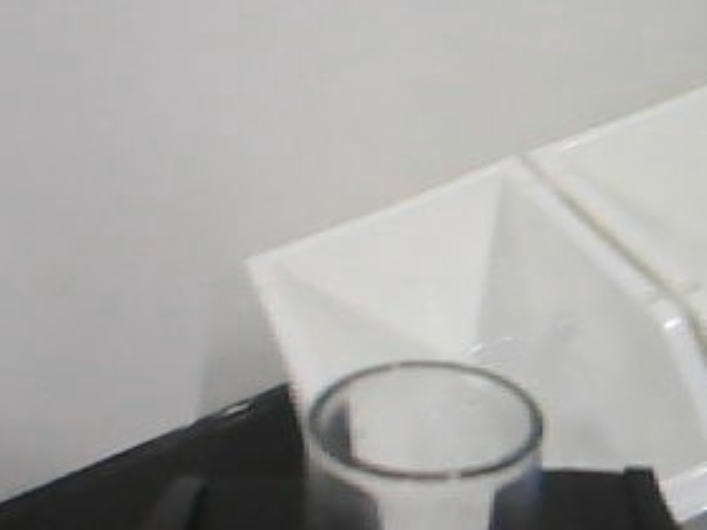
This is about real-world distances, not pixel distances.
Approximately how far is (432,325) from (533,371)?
0.066 metres

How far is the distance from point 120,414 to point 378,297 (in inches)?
6.87

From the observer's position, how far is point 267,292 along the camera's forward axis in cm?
61.3

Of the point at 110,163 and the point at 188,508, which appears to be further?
the point at 110,163

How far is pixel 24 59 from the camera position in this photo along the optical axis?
631 millimetres

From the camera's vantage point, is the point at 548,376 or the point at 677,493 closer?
the point at 677,493

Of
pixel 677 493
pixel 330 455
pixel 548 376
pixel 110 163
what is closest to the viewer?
pixel 330 455

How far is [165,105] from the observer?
65.9cm

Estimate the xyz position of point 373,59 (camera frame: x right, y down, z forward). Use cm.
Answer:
(1.2, -11.1, 67.9)

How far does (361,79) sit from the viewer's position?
2.233 feet

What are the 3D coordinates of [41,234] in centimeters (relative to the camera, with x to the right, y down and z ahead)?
(-16.3, -1.6, 67.0)

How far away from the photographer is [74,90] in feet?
2.111

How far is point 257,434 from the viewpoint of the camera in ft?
2.334

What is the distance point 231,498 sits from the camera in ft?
0.367

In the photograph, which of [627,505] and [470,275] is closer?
[627,505]

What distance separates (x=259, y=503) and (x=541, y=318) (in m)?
0.529

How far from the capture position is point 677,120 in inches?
26.21

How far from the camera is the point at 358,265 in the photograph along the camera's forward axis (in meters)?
0.654

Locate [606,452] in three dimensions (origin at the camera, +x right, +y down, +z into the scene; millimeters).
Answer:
(116, 86, 566)

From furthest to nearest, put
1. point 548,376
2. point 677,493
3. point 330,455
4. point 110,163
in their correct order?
point 110,163 > point 548,376 > point 677,493 > point 330,455

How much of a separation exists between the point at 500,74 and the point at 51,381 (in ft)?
0.996

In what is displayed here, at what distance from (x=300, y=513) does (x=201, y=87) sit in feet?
1.877
